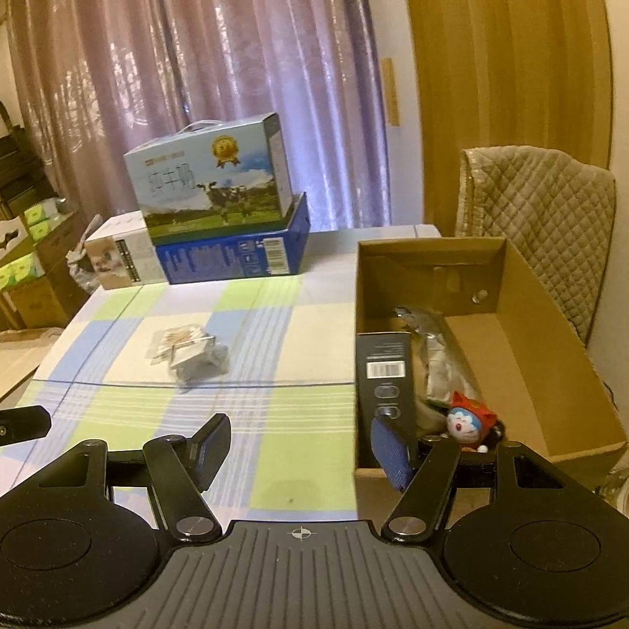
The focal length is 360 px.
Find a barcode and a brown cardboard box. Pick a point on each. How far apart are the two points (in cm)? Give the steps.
Barcode: pixel (375, 370), depth ~ 27.5 cm
Brown cardboard box: pixel (531, 366), depth ~ 37.3 cm
Gap across the image ~ 22.2 cm
Depth gap = 37.3 - 27.5 = 9.8 cm
Total distance = sqrt(gap across the image**2 + depth gap**2) = sqrt(22.2**2 + 9.8**2) = 24.3 cm
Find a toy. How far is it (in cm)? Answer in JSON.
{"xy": [469, 420], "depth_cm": 30.0}
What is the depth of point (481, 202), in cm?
65.1
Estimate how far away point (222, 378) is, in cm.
49.8
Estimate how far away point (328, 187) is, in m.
1.526
